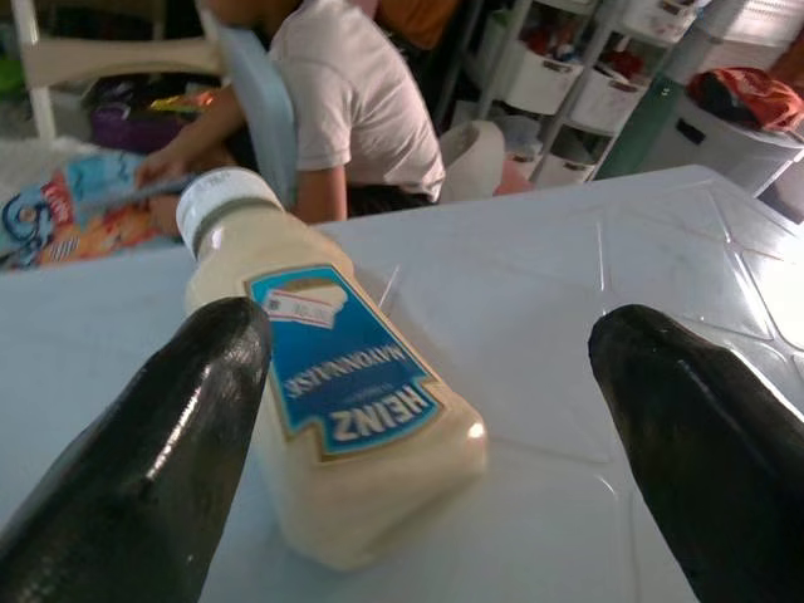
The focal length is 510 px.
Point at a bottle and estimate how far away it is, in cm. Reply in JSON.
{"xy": [364, 439], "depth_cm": 12.4}
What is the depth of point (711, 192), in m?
0.43
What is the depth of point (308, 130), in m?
0.69
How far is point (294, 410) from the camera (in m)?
0.13
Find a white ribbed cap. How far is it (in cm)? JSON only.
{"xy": [224, 185], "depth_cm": 19.4}
